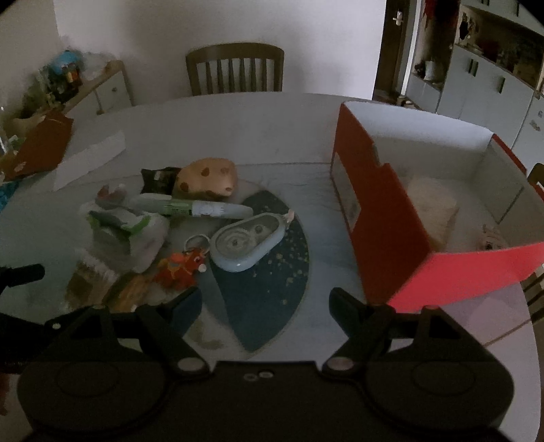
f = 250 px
Input: Can you tell how far the point at (222,415) is from the camera?
Output: That's 3.9 centimeters.
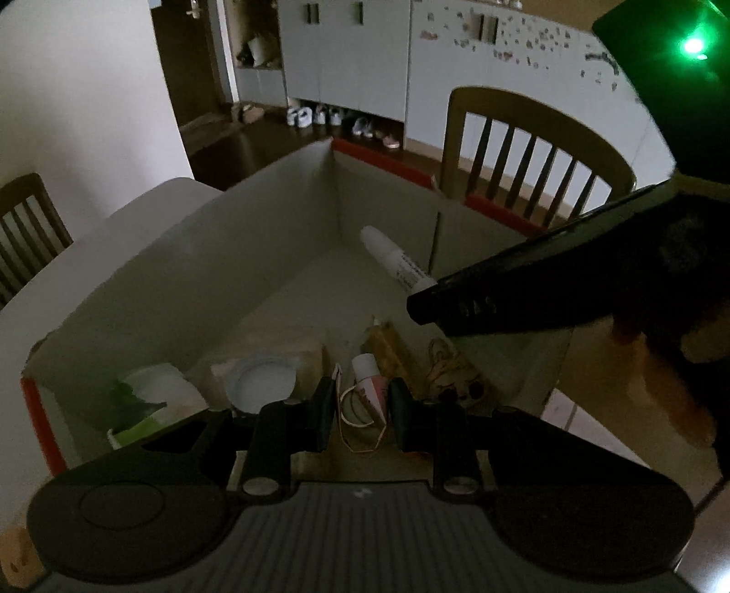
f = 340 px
Input: Can you tell how far the point at (224,580) is from the camera?
Output: That's 3.4 centimeters.
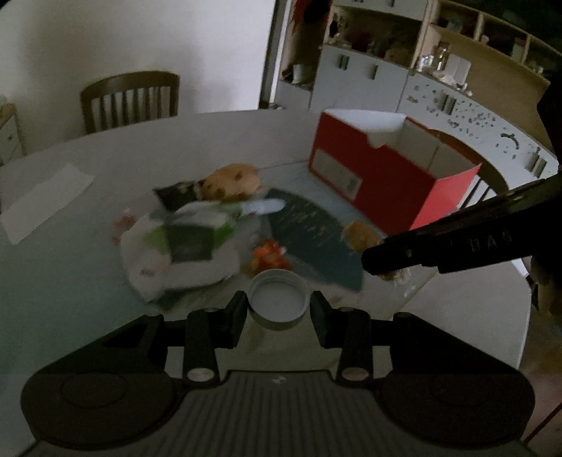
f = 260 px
Input: Can you tell how far the point at (235,196) is from the camera?
Output: That's 31.4 centimeters.
